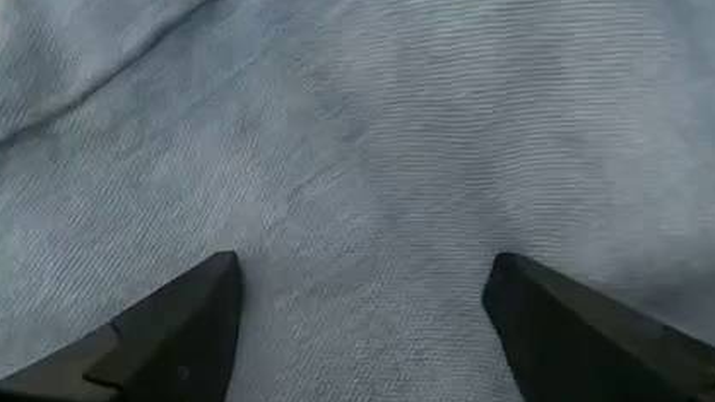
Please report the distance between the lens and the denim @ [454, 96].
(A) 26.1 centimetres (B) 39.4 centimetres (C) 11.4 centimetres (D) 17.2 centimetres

(C)

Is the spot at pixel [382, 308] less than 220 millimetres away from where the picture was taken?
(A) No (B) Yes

(B)

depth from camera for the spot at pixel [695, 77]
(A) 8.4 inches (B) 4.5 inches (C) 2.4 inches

(B)

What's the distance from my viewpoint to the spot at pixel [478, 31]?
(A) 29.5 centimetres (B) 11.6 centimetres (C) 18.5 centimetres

(B)

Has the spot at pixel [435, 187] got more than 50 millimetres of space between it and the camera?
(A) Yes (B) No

(A)

